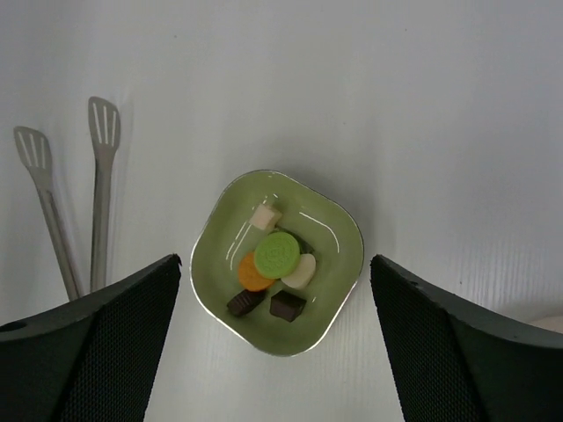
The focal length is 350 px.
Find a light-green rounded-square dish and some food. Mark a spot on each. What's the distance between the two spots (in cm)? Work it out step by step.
Light-green rounded-square dish: at (313, 217), depth ≈ 31.6 cm
Food: at (297, 280), depth ≈ 30.0 cm
Gap in the image plane ≈ 5.7 cm
Depth gap = 31.6 - 30.0 = 1.6 cm
Straight-line distance = √(gap in the image plane² + depth gap²) = √(5.7² + 1.6²) = 5.9 cm
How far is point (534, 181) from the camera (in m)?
0.268
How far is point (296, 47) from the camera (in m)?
0.342
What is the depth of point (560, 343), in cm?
6.8
